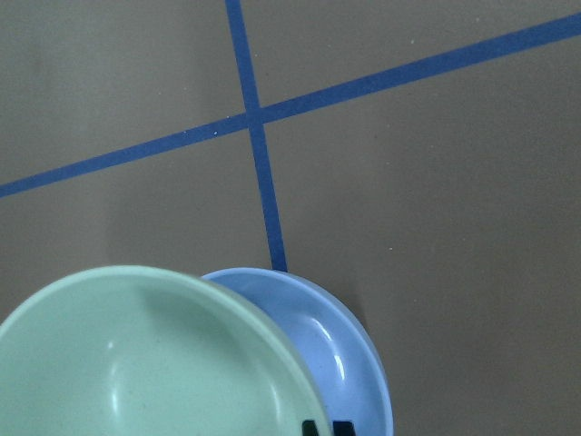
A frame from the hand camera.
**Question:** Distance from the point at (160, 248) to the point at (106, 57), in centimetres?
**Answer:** 14 cm

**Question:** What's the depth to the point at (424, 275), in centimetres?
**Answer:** 23 cm

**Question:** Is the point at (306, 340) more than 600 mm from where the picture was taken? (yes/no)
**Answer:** no

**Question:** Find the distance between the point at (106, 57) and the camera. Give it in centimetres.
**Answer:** 30 cm

